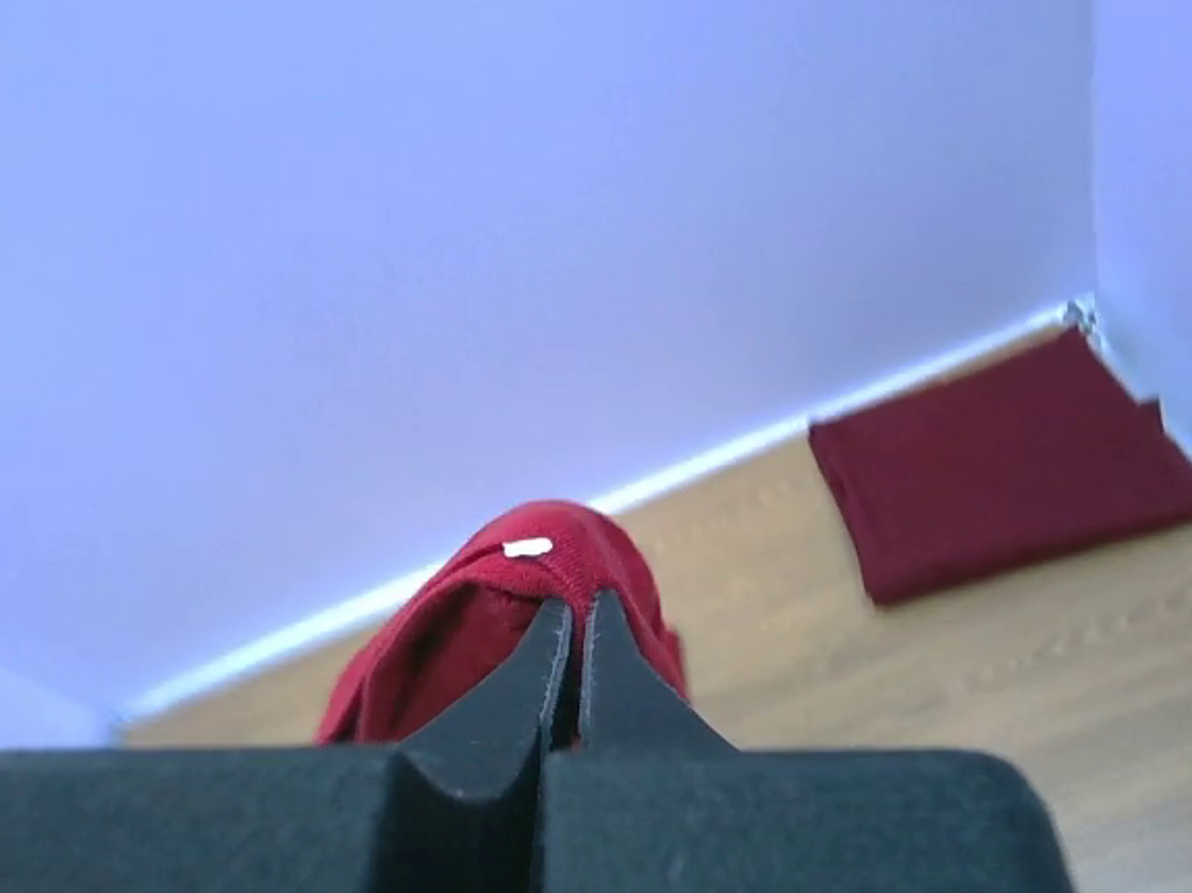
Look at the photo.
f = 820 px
Operator: Relative position in the image: is the small white tag right or left of the red cloth at (x=1022, y=462)?
Robot: left
Operator: Camera-relative depth: does the small white tag move closer or farther to get to the red cloth at (x=1022, y=462)?
Robot: farther
Operator: Given a maximum jaw aperture of 170 millimetres, is the red cloth at (x=1022, y=462) narrow enough to be grasped between the jaws? (yes/no)
Robot: No.
